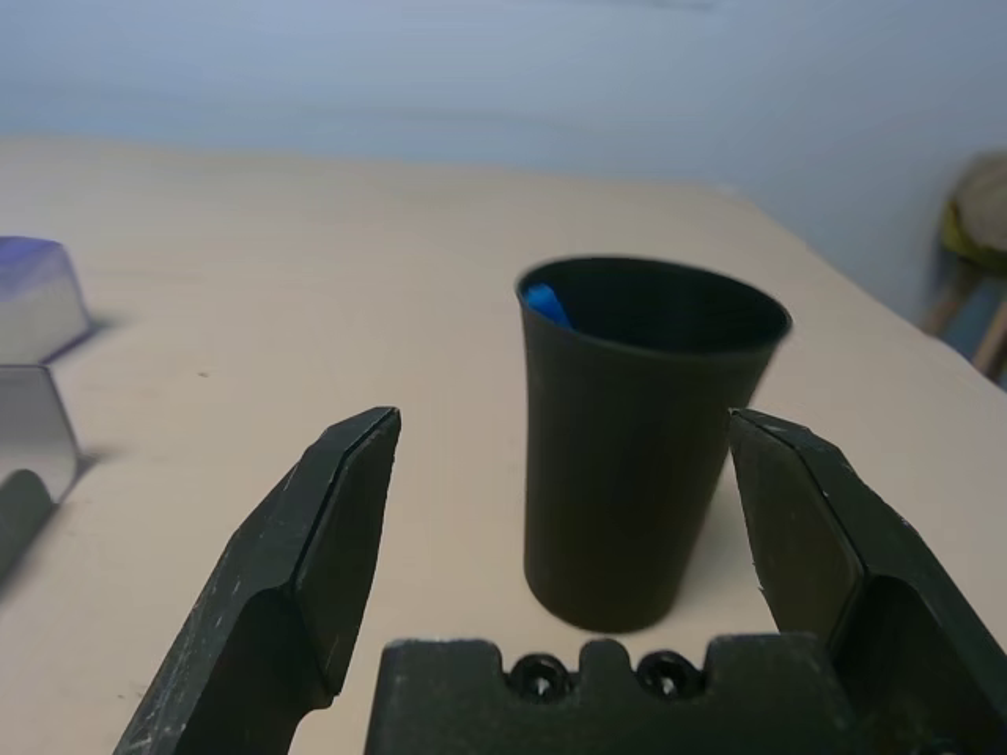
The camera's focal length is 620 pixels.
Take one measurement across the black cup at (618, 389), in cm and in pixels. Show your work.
Actual size ≈ 12.7 cm
Opposite edges: (532, 591), (672, 263)
Apparent size = sqrt((672 - 532)^2 + (591 - 263)^2) = 357 px
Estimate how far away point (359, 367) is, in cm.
37.1
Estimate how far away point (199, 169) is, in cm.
87.2
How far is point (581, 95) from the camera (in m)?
1.23
